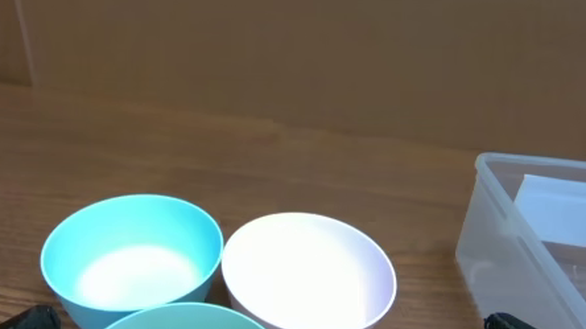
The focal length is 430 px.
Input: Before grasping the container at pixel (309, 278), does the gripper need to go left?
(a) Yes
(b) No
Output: (b) No
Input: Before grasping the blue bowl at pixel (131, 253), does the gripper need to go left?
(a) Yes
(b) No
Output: (a) Yes
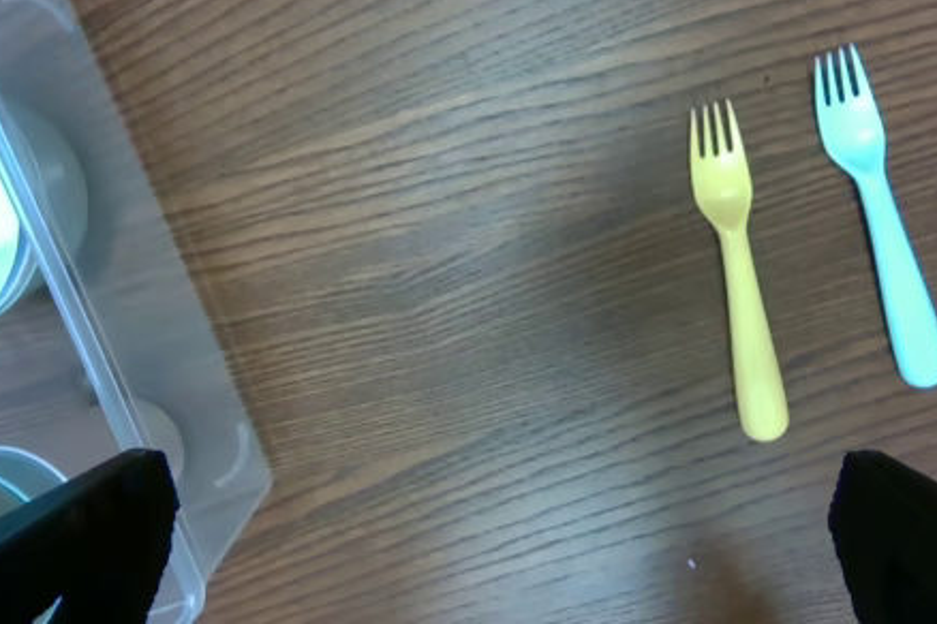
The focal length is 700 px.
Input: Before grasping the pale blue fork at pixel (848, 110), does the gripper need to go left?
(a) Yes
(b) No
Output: (b) No
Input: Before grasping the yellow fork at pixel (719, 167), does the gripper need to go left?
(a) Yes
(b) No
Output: (b) No
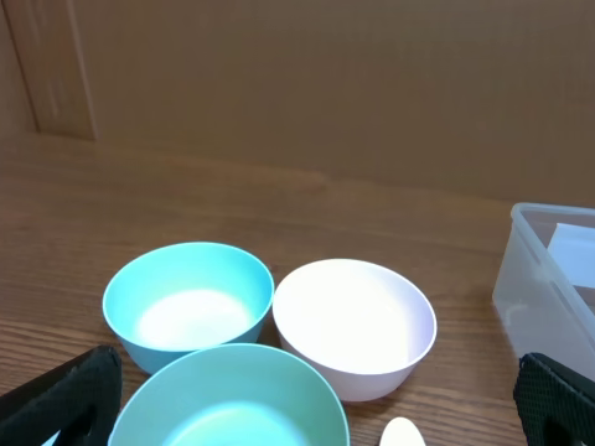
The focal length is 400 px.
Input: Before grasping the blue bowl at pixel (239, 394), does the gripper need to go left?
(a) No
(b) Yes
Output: (b) Yes
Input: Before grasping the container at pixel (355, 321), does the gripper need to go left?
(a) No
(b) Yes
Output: (a) No
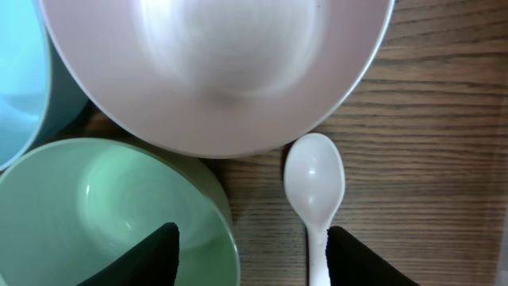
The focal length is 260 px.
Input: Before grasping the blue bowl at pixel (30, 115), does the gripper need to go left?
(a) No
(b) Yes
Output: (b) Yes
